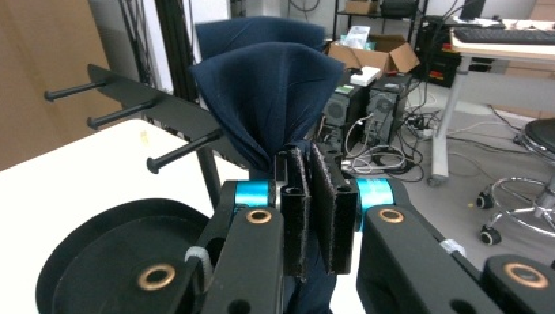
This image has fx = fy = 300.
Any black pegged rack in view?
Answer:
yep
